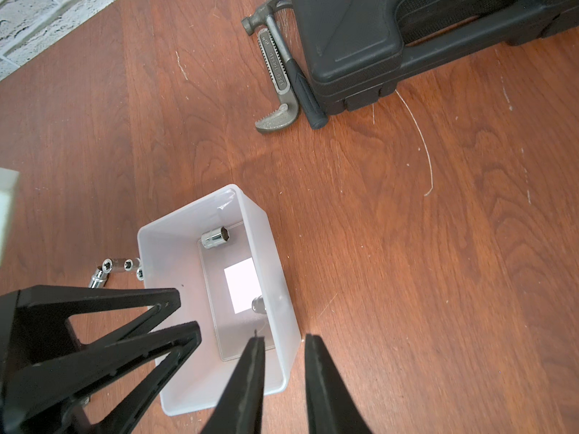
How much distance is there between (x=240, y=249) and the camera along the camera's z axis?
265 millimetres

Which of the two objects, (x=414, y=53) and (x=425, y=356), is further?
(x=425, y=356)

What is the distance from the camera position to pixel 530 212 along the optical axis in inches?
7.90

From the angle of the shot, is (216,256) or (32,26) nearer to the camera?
(216,256)

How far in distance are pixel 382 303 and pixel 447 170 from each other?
0.412 ft

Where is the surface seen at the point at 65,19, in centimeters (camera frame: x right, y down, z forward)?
(-41.7, -34.3, 44.0)

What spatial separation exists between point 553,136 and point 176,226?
33.2 cm

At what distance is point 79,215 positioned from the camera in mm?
349

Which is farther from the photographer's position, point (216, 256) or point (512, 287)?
point (216, 256)

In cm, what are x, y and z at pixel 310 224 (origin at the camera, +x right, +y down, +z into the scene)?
(2.1, 0.7, 24.8)

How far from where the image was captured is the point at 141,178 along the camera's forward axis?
0.32 m

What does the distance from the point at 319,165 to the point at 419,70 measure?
0.364 ft

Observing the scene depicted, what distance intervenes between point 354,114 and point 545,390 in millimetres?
257

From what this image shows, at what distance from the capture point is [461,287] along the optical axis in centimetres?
20.6

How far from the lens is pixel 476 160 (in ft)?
0.71

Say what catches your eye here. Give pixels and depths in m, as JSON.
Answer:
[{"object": "toothed wrench", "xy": [276, 75], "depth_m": 0.268}, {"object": "hammer", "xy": [300, 86], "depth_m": 0.256}]

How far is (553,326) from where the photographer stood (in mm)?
187

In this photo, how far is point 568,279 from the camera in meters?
0.19
